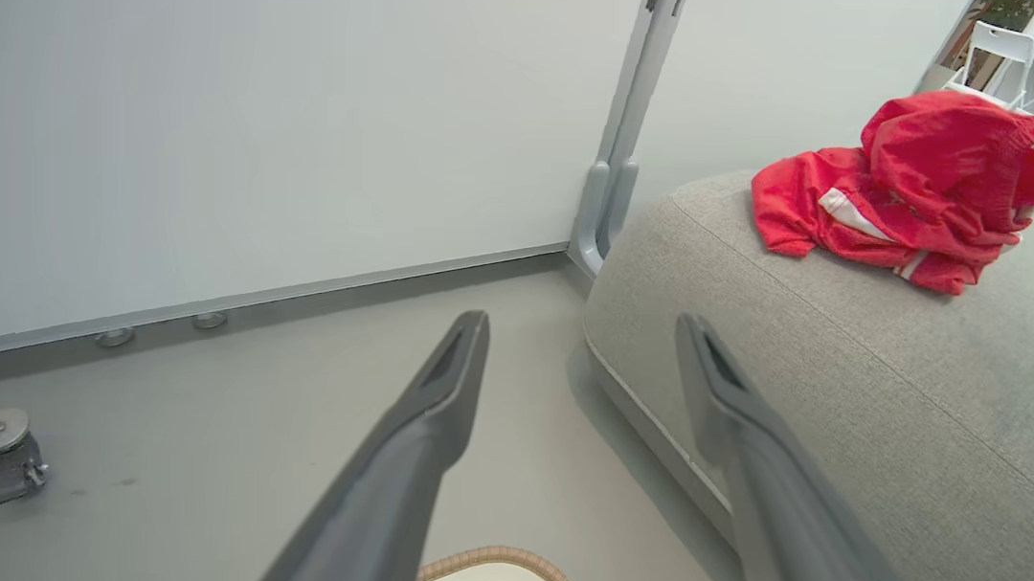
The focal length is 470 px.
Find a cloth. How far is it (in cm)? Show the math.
Pixel: (917, 200)
Endpoints: (895, 269), (937, 92)
Size in the image = √((937 - 895)² + (269 - 92)²) = 182 px
Physical size ≈ 15.4 cm
Depth = focal length × physical size / size in the image = 470 × 15.4 / 182 = 39.8 cm
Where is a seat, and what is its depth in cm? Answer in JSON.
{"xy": [977, 409], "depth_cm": 33.0}
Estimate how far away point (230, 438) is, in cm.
50.5
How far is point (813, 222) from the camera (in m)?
0.427
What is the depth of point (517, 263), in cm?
88.5
